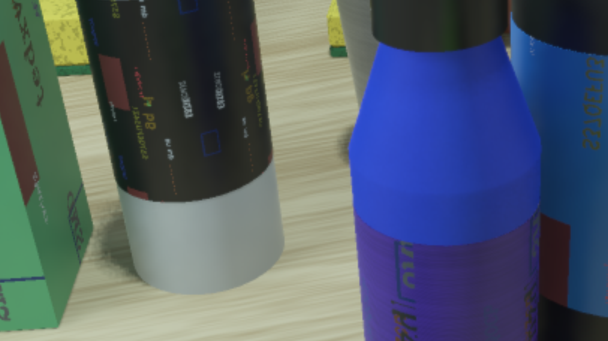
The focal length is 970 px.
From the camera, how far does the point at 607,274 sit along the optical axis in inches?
10.10

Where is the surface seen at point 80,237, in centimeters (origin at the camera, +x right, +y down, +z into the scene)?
(-8.9, 2.6, 38.1)

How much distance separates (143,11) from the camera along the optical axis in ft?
0.987

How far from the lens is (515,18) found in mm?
249

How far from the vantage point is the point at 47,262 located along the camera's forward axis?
0.338 metres

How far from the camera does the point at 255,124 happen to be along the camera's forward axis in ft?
1.109

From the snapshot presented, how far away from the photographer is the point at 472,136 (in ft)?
0.697

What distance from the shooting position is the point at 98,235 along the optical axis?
1.304 feet

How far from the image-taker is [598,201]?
24.7cm

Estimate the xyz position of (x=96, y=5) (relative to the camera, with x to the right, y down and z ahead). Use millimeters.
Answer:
(-66, -53, 306)

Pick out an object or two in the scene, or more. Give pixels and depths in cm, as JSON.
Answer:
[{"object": "bottle", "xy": [447, 231], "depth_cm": 22.0}]
